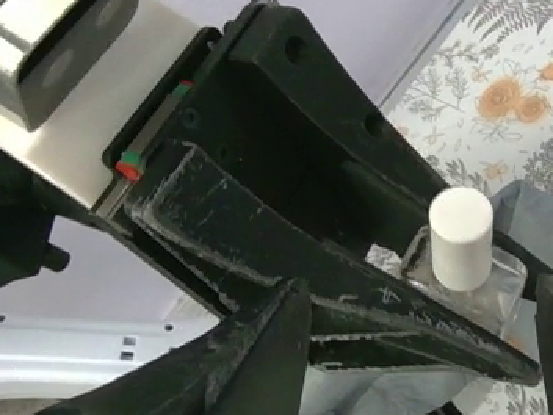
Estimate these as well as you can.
[request] Assess if the spot at pixel (121, 91) is at a larger distance from the camera than the cap. Return a boolean.
[reply] true
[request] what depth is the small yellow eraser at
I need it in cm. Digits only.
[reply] not in the image
[request] Check which of the spot at pixel (273, 334) and the spot at pixel (292, 93) is farther from the camera.
[reply] spot at pixel (292, 93)
